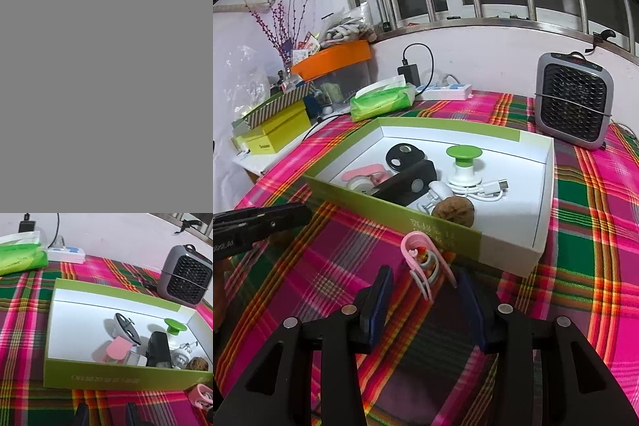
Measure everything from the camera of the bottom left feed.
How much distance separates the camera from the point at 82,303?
260 mm

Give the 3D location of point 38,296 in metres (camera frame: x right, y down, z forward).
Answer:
(-0.098, -0.037, 0.250)

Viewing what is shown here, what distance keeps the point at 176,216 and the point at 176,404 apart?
2.060ft

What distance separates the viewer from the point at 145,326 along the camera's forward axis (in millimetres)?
261

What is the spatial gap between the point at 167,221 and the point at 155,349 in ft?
1.77

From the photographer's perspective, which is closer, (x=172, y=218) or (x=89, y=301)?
(x=89, y=301)

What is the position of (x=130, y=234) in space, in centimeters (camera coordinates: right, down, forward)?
(7.4, -28.5, 54.7)

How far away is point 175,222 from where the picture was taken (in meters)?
0.54

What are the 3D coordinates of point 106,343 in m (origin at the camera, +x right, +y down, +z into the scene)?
(0.000, 0.028, 0.203)

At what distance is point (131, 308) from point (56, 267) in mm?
198

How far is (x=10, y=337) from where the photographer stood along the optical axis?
0.17 m

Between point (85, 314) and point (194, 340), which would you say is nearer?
point (85, 314)

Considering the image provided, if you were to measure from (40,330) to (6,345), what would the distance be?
0.04m

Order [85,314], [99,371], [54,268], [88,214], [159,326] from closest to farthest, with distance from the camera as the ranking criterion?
[99,371], [85,314], [159,326], [54,268], [88,214]

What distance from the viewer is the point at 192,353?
245 mm

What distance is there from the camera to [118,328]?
0.655 feet

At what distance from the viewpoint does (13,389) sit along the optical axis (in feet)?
0.41

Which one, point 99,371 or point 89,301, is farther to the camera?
point 89,301

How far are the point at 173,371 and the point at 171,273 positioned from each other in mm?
269

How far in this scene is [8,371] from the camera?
138 mm

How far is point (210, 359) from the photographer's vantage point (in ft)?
0.81

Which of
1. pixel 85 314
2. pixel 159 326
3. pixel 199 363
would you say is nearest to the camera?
pixel 199 363

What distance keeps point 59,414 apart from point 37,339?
3.47 inches
